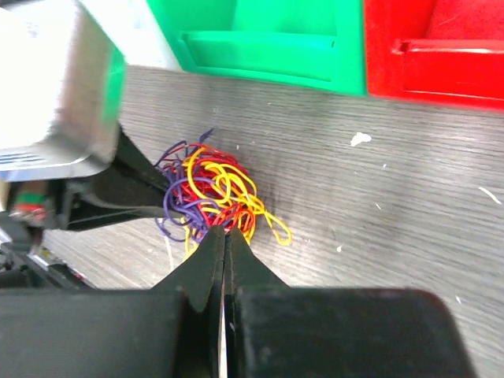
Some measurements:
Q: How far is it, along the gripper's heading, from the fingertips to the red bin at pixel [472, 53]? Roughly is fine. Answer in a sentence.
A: It's 3 centimetres.
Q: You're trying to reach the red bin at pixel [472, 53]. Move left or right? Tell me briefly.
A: Right for the red bin at pixel [472, 53].
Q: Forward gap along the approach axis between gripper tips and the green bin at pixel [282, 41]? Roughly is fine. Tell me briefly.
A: The green bin at pixel [282, 41]: 8 centimetres.
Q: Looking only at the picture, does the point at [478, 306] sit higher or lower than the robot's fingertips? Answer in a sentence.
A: In the picture, the point at [478, 306] appears lower than the robot's fingertips.
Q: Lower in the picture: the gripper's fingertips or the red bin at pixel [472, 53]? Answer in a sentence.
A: In the picture, the gripper's fingertips appear lower than the red bin at pixel [472, 53].
